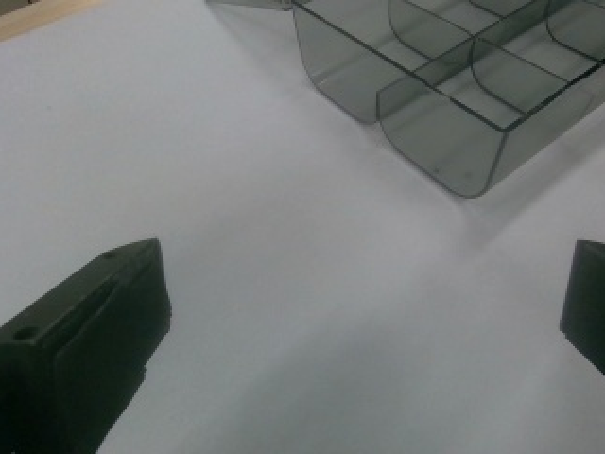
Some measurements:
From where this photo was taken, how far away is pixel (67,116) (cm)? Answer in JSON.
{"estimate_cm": 23.4}
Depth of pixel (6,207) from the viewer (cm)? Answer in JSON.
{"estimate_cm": 20.1}
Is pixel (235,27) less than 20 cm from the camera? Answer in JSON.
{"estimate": false}
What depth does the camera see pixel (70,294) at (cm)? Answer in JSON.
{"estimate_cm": 7.0}
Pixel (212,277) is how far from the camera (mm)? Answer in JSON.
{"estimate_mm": 165}
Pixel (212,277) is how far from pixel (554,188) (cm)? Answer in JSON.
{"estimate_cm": 14.6}
